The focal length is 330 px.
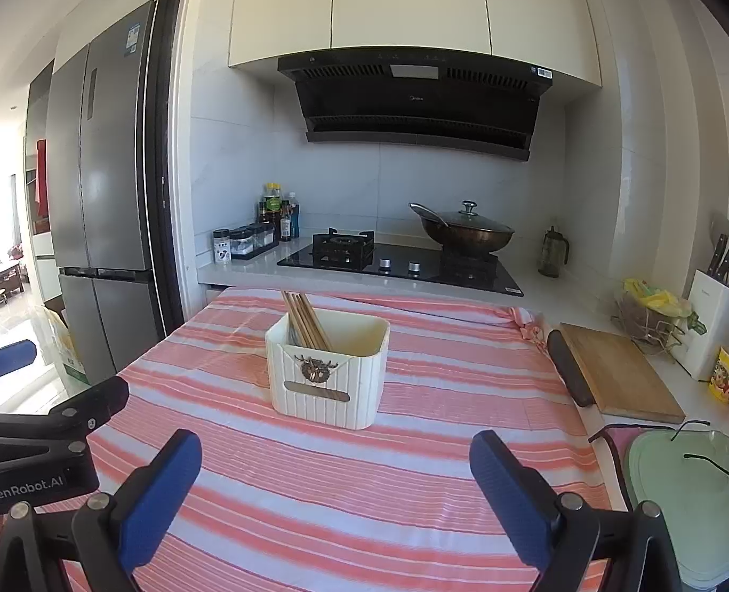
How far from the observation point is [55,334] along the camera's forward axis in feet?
4.51

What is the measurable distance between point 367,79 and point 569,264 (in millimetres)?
990

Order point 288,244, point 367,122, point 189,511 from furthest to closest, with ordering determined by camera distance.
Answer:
point 288,244 → point 367,122 → point 189,511

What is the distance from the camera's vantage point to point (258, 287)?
3.009ft

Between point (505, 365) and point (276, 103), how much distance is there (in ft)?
4.59

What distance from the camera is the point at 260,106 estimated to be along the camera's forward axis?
3.845ft

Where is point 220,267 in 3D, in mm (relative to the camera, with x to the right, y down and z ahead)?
(-458, -100, 980)

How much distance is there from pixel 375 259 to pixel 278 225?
49.3 cm

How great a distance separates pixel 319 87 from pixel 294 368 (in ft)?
3.55

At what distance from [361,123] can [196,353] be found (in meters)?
1.03

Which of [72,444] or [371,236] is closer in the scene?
[72,444]

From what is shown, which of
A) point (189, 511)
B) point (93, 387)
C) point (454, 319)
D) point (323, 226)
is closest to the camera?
point (93, 387)

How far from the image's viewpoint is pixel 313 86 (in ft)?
3.42

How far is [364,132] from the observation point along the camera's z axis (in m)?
1.18

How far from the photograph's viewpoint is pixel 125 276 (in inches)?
38.73

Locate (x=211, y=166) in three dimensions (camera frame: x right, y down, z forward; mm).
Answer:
(-496, -450, 956)

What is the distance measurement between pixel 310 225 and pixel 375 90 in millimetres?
676

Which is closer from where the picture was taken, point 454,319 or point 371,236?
point 454,319

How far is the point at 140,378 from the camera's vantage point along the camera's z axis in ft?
1.63

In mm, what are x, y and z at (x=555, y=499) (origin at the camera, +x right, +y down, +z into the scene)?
(56, 55, 68)

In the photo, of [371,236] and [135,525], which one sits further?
[371,236]

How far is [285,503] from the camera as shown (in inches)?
12.30

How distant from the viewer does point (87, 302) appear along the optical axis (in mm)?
1102
